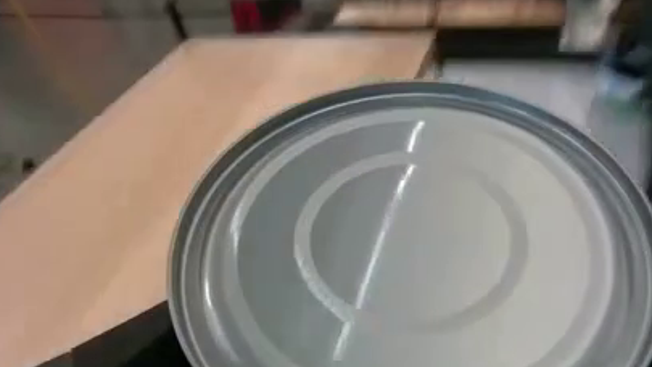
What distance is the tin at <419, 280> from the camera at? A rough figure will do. 9 cm.
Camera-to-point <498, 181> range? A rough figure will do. 9 cm.
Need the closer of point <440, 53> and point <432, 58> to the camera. Point <432, 58>.
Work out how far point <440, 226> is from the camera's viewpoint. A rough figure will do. 9 cm.
